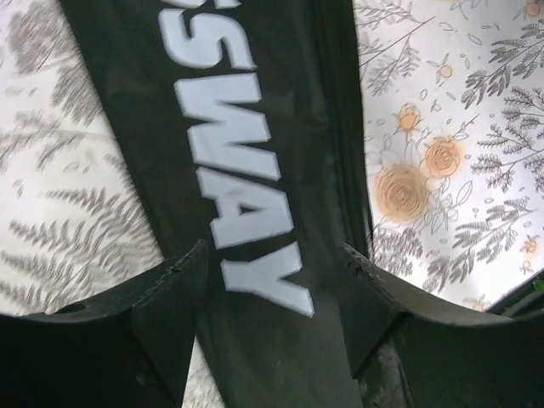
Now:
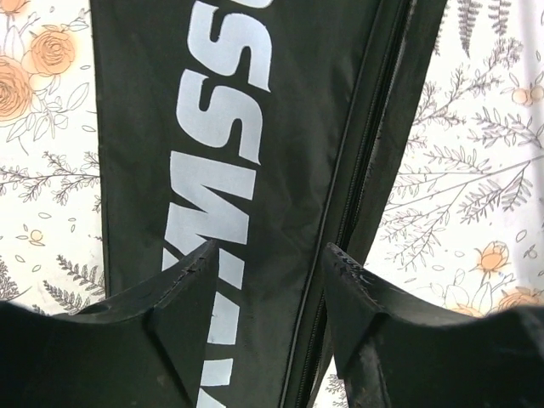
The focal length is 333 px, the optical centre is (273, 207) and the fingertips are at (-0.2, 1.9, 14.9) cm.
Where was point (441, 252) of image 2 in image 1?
[367, 124]
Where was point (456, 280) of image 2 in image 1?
[386, 144]
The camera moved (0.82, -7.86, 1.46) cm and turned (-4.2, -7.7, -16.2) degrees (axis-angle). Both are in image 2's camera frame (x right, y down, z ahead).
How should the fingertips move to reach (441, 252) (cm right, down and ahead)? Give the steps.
In image 1: (367, 124)
Lens distortion: small
Without the rotation = (367, 124) rotated by (4.2, 7.7, 16.2) degrees = (444, 131)
Shift in y = 131 - 252 = -121 px
Pixels from centre = 131 - 207 = -76 px
Depth = (focal length * move down - pixels from centre * move ahead) / shift = (333 * (-7.86) - (-76) * 1.46) / (-121) = (-2617.38 - (-110.96)) / (-121) = -2506.42 / (-121) = 20.7 cm
Right of the camera ~ 10.6 cm
Down from the camera ~ 2.9 cm
From the fingertips = (right, down, depth) - fingertips = (10.6, 2.9, 20.7) - (-0.2, 1.9, 14.9) = (10.8, 1.0, 5.8) cm
If I closed now, would that point be between the fingertips? no
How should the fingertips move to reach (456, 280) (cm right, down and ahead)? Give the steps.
In image 1: (386, 144)
Lens distortion: small
Without the rotation = (386, 144) rotated by (4.2, 7.7, 16.2) degrees = (458, 157)
Shift in y = 157 - 280 = -123 px
Pixels from centre = 157 - 207 = -50 px
Depth = (focal length * move down - pixels from centre * move ahead) / shift = (333 * (-7.86) - (-50) * 1.46) / (-123) = (-2617.38 - (-73)) / (-123) = -2544.38 / (-123) = 20.7 cm
Right of the camera ~ 11.6 cm
Down from the camera ~ 4.6 cm
From the fingertips = (right, down, depth) - fingertips = (11.6, 4.6, 20.7) - (-0.2, 1.9, 14.9) = (11.8, 2.7, 5.8) cm
If I closed now, would that point be between the fingertips? no
